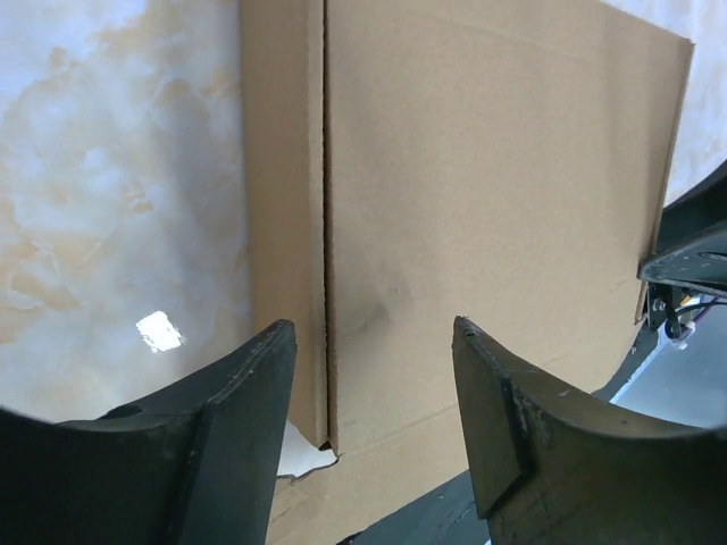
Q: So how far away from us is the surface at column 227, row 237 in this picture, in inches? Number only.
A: 7.5
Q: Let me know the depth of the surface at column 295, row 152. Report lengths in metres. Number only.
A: 0.151
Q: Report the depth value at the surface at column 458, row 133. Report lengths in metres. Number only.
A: 0.178
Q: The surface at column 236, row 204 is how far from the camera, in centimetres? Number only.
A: 19.0
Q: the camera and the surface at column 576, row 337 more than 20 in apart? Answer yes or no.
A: No.
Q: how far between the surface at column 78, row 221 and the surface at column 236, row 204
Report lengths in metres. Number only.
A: 0.058
